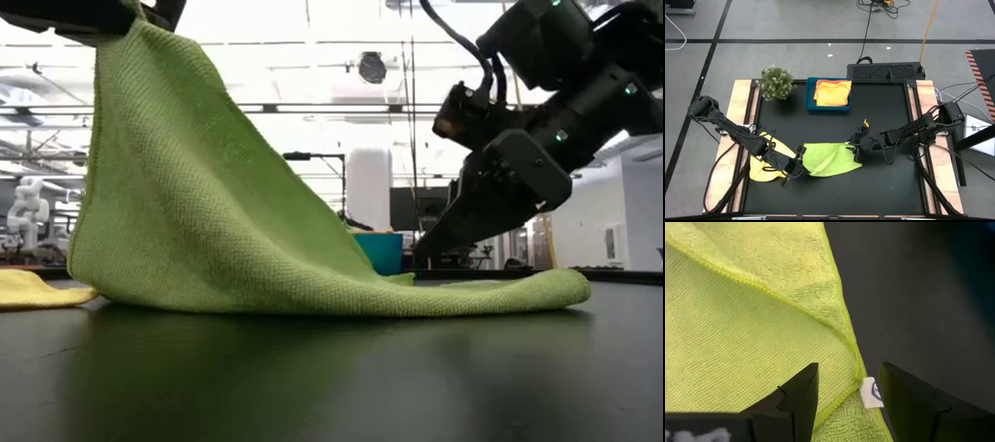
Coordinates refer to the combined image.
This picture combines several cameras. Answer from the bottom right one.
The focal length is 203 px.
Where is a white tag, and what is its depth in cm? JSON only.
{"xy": [869, 393], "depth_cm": 13.7}
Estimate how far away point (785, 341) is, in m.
0.154
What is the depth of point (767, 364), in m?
0.145
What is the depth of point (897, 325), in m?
0.171
